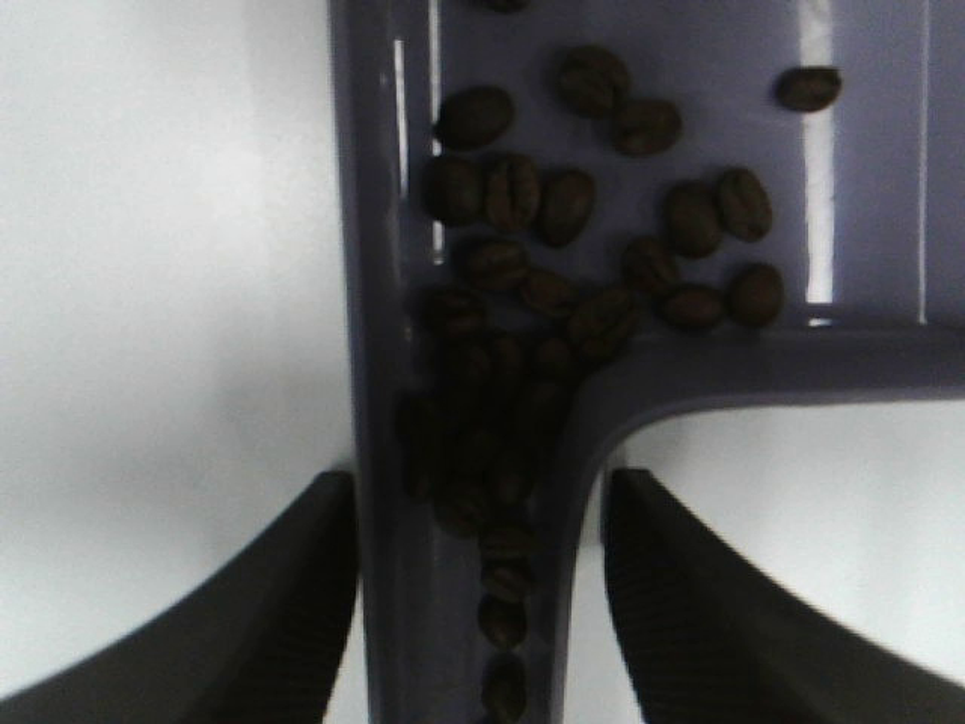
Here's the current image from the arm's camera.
Operator: The purple-grey plastic dustpan at 905,181 — how far ahead of the fingertips along the approach axis (meters)?
Robot: 0.009
Operator: Relative to where the hand is now, is the purple-grey plastic dustpan at 905,181 left or right?
Robot: right
